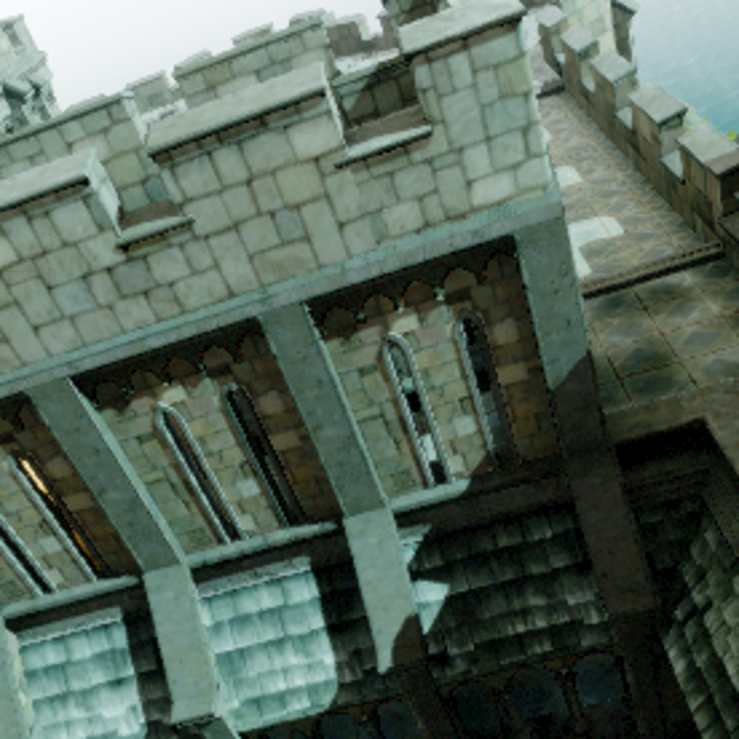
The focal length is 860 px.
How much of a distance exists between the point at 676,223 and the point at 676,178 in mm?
949

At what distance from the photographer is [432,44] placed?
9264 mm

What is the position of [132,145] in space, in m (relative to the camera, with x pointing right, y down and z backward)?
(-3.47, -3.16, -13.10)

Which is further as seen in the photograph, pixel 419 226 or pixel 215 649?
pixel 215 649

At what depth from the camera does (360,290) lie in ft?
35.1

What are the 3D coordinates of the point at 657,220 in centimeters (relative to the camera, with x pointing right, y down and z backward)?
(618, -306, -1920)

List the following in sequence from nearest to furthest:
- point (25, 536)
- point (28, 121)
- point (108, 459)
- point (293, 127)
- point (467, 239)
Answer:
1. point (293, 127)
2. point (467, 239)
3. point (108, 459)
4. point (25, 536)
5. point (28, 121)

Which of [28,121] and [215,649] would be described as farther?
[28,121]

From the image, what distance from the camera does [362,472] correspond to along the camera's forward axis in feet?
38.7

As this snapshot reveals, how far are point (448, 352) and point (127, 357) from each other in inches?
160

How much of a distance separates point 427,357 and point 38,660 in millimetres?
8010

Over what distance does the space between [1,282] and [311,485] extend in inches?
189

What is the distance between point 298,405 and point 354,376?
0.83 metres

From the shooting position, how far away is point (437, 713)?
12.4 metres

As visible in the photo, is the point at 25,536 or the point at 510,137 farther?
the point at 25,536

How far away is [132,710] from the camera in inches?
506

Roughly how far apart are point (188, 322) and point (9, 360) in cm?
236

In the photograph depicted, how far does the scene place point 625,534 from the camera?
1145 cm

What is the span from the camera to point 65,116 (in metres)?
12.9

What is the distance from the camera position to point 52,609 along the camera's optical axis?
13.0m

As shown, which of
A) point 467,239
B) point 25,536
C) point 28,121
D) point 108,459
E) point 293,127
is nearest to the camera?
point 293,127

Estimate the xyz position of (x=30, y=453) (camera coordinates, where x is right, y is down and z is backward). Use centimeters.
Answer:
(-470, 121, -1177)

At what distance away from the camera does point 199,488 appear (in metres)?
12.1
